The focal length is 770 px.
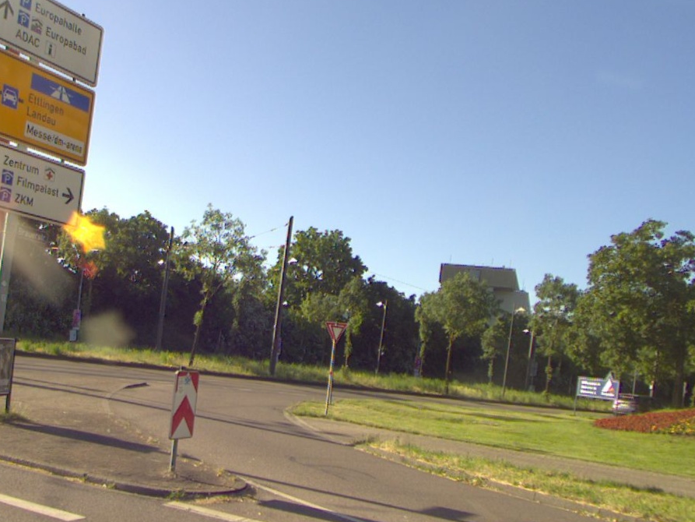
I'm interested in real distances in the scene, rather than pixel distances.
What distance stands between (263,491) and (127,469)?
5.37 ft

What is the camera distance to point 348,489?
10.1 metres

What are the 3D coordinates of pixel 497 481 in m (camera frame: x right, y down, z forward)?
(2.36, 3.42, 12.77)

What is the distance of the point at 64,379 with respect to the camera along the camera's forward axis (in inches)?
908

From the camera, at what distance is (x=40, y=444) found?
9506mm

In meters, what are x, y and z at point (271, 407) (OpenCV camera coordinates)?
(-2.49, 4.61, 24.94)

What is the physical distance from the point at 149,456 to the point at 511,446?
560 inches

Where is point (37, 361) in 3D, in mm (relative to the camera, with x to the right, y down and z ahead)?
(-13042, 3971, 30616)

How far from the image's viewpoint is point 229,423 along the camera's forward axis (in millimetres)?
17305

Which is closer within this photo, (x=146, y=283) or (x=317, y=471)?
(x=317, y=471)

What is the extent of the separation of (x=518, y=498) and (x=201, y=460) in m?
4.94

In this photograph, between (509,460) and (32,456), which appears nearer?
(32,456)

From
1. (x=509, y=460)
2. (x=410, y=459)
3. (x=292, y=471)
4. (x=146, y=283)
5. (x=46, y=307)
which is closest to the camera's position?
(x=292, y=471)

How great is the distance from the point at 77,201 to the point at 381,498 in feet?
21.5

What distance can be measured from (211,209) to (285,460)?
27109 mm

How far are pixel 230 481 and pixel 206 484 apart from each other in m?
0.48

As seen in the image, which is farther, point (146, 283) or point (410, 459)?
point (146, 283)

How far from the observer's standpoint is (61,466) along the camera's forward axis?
8.28 m

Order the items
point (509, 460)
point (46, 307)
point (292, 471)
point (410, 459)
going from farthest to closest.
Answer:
point (46, 307)
point (509, 460)
point (410, 459)
point (292, 471)

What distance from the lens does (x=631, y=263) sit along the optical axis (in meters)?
36.1

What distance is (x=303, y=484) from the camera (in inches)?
391

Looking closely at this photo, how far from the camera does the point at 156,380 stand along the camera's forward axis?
96.7 feet

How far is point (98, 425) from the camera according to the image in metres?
12.3
